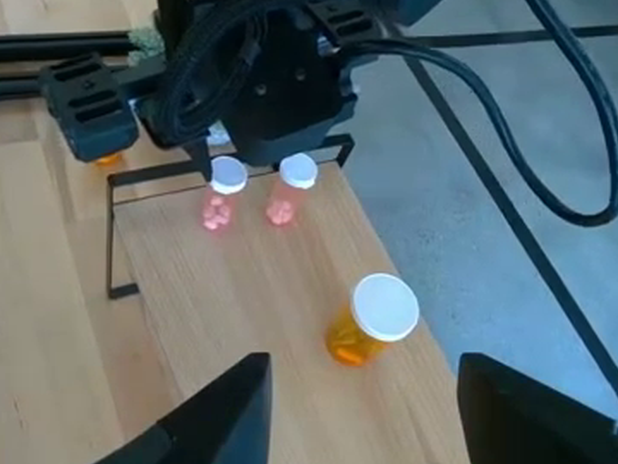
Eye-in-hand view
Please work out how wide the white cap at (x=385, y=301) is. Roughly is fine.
4 cm
